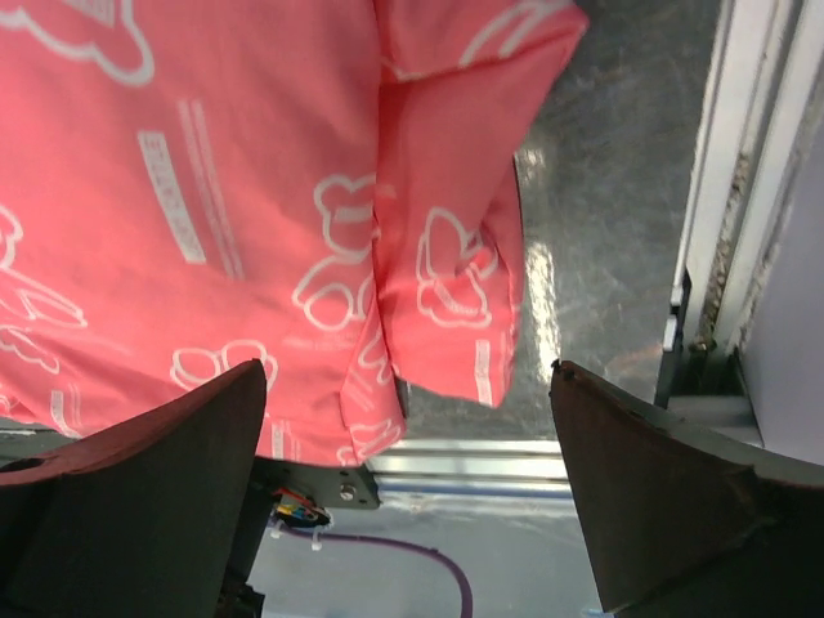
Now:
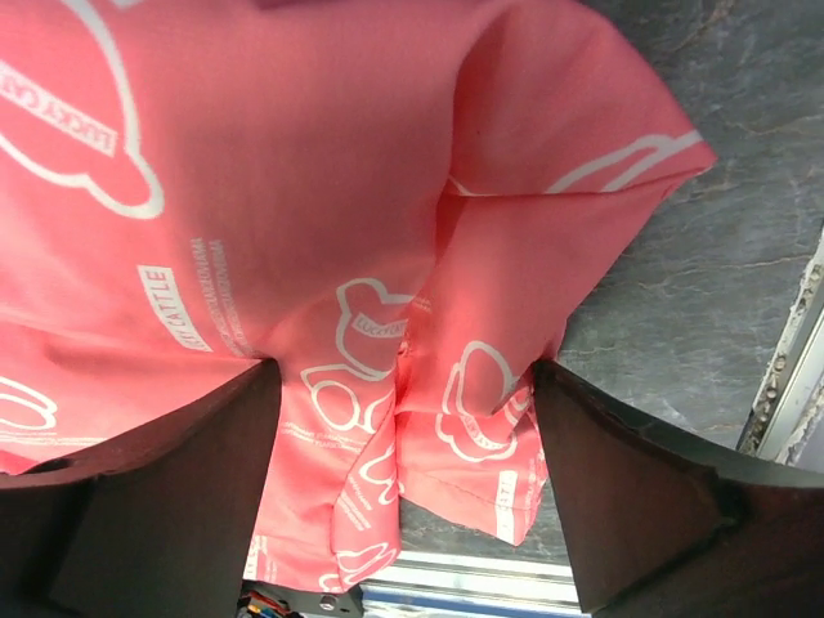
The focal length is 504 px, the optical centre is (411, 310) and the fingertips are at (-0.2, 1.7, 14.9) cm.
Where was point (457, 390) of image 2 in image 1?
[426, 258]
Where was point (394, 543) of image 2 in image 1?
[397, 420]
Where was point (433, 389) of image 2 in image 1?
[406, 265]
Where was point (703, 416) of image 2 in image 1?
[638, 282]
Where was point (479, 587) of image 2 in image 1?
[477, 470]
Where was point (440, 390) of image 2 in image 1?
[413, 263]
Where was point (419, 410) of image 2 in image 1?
[398, 288]
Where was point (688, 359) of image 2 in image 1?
[616, 229]
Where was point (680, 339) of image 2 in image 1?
[607, 211]
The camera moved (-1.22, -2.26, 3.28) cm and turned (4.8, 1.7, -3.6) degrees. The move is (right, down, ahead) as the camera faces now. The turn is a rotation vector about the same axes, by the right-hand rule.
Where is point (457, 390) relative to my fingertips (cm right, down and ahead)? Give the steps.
Match in image 1: (426, 258)
Lens distortion: small
Without the rotation = (426, 258) rotated by (-4.8, -1.7, 3.6) degrees = (413, 301)
Disparity in y = 301 - 390 = -89 px
Pixels from centre = 301 - 310 = -9 px
Depth = (focal length · move down - pixels from centre · move ahead) / disparity = (504 · (-2.26) - (-9) · 3.28) / (-89) = (-1139.04 - (-29.52)) / (-89) = -1109.52 / (-89) = 12.5 cm
Right of the camera = (x - centre x) · depth / focal length = (457 - 411) · 12.5 / 504 = 1.1 cm
Down from the camera = (y - centre y) · depth / focal length = (390 - 310) · 12.5 / 504 = 2.0 cm
From the fingertips = (right, down, depth) - fingertips = (1.1, 2.0, 12.5) - (-0.2, 1.7, 14.9) = (1.3, 0.3, -2.4) cm
If I closed now, would that point be between the fingertips? maybe
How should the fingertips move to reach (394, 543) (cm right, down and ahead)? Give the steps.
Match in image 1: (397, 420)
Lens distortion: small
Without the rotation = (397, 420) rotated by (-4.8, -1.7, 3.6) degrees = (373, 464)
Disparity in y = 464 - 543 = -79 px
Pixels from centre = 464 - 310 = 154 px
Depth = (focal length · move down - pixels from centre · move ahead) / disparity = (504 · (-2.26) - 154 · 3.28) / (-79) = (-1139.04 - 505.12) / (-79) = -1644.16 / (-79) = 20.8 cm
Right of the camera = (x - centre x) · depth / focal length = (394 - 411) · 20.8 / 504 = -0.7 cm
Down from the camera = (y - centre y) · depth / focal length = (543 - 310) · 20.8 / 504 = 9.6 cm
From the fingertips = (right, down, depth) - fingertips = (-0.7, 9.6, 20.8) - (-0.2, 1.7, 14.9) = (-0.5, 7.9, 5.9) cm
If I closed now, would that point be between the fingertips? no
